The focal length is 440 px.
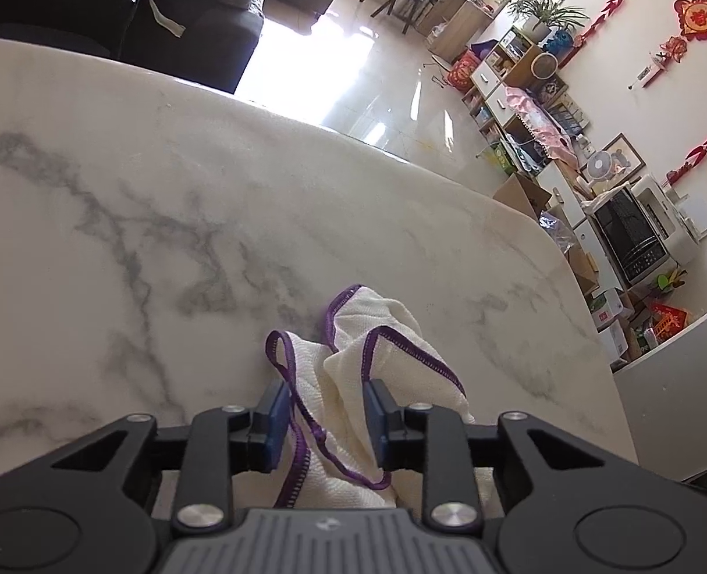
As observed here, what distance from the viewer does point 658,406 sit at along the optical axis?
1.308 metres

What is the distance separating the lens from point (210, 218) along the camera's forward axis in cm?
25.6

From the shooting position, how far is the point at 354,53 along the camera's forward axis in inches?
103.11

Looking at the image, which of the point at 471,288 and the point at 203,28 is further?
the point at 203,28

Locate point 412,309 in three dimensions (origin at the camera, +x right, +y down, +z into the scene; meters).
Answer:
(0.042, 0.016, 0.311)

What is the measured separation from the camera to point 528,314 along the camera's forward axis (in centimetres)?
39.9

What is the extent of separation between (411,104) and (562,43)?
4.448 feet

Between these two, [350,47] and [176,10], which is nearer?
[176,10]

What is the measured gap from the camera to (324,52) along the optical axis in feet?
7.805

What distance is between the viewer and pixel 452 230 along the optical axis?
1.327ft

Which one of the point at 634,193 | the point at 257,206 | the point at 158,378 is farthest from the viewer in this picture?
the point at 634,193

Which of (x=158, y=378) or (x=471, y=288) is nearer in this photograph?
(x=158, y=378)

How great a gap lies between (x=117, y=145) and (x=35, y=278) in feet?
0.378

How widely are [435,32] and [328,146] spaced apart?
4233 mm

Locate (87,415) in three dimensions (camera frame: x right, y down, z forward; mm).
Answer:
(-115, 57, 158)

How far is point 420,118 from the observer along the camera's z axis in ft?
8.270

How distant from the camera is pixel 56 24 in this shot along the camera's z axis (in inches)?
25.91

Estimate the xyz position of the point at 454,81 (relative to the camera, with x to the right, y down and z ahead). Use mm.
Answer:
(882, -1759, 3359)

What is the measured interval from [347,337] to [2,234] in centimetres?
20.1

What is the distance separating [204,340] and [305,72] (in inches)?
86.98

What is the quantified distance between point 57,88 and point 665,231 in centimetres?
220.8

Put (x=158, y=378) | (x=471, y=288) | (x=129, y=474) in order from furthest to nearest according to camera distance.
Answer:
(x=471, y=288), (x=158, y=378), (x=129, y=474)

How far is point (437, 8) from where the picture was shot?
3.789m
